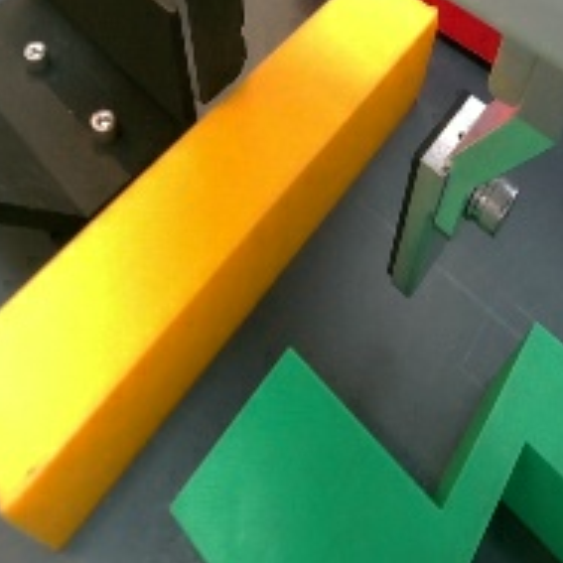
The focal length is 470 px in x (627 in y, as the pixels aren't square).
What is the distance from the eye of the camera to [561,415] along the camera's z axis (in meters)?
0.127

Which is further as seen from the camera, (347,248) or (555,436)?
(347,248)

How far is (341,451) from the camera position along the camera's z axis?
0.121 m

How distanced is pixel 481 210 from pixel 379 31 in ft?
0.320

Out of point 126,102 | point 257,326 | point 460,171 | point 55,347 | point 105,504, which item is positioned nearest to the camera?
point 460,171

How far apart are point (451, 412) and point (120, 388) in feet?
0.348

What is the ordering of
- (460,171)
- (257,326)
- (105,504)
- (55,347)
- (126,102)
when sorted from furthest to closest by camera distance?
(126,102) → (257,326) → (105,504) → (55,347) → (460,171)

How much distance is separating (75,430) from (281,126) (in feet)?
0.308

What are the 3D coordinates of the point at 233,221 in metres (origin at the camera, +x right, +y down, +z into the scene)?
(-0.014, -0.014, 0.140)

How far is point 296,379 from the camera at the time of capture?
5.04 inches

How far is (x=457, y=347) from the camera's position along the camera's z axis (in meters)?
0.167

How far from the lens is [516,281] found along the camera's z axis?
179 mm

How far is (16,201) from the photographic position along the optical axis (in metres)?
0.149

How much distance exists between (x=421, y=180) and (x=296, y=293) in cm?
7.9

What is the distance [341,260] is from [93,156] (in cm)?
10.6

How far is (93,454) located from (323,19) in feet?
0.468

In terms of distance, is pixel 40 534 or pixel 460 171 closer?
pixel 460 171

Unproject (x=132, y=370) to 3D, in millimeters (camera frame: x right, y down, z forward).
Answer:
(-39, 17, 122)

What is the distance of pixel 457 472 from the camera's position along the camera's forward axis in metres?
0.126

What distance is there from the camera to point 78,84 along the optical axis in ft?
0.675

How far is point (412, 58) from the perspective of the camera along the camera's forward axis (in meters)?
0.185

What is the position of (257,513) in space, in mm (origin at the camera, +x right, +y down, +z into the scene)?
(-6, 42, 114)

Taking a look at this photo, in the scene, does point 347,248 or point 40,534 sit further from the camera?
point 347,248
